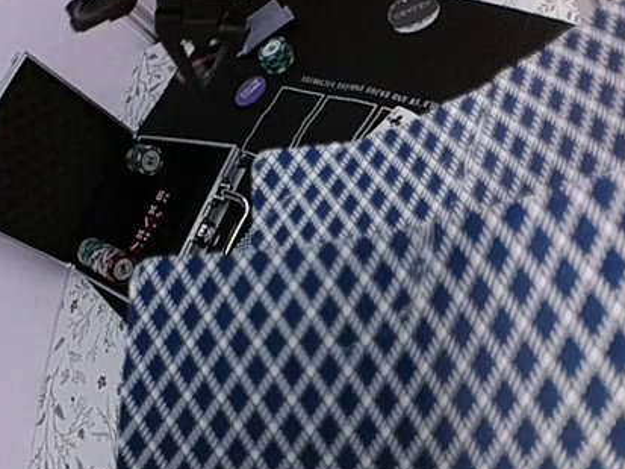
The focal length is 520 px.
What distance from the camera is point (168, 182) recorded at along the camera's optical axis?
2.047ft

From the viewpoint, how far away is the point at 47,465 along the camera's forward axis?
0.554 metres

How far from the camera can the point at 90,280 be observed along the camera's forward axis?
603 millimetres

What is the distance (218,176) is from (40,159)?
235 millimetres

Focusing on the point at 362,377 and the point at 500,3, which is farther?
the point at 500,3

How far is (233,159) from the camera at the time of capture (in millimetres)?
553

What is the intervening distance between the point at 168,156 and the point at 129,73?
323 millimetres

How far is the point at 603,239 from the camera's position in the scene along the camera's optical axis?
1.77 inches

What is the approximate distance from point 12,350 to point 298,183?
0.675 m

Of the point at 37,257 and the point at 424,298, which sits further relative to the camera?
the point at 37,257

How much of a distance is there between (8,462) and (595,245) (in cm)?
72.5

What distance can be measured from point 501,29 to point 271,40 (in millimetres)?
284

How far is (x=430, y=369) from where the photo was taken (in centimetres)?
4.9

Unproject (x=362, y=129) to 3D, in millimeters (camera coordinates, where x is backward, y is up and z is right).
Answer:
(-508, 105, 50)

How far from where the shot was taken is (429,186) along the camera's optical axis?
6.7cm

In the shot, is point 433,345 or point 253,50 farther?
point 253,50

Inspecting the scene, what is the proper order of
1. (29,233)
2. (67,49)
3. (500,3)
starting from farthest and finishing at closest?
(67,49) → (29,233) → (500,3)

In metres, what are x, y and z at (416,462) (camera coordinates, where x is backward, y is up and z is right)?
(-0.047, -0.022, 0.011)

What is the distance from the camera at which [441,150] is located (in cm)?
6.8

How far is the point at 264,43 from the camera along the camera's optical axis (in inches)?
26.28

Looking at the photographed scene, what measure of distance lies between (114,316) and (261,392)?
1.966 ft

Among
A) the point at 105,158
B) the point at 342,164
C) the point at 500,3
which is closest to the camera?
the point at 342,164

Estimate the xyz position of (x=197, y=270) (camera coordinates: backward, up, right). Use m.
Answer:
(-0.060, -0.004, -0.014)
